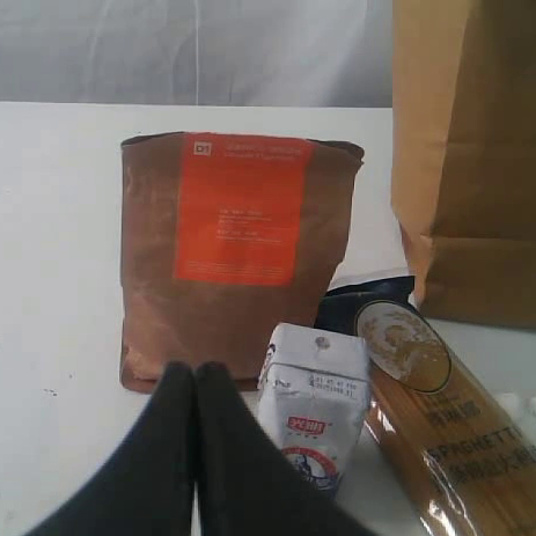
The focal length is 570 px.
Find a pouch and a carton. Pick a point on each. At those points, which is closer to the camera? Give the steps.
Pouch: at (235, 255), depth: about 30.8 cm
Carton: at (313, 405), depth: about 25.2 cm
Depths: 25.2 < 30.8
Closer: carton
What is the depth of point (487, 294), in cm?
41.6
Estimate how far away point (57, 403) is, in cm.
35.6
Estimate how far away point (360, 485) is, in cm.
32.2
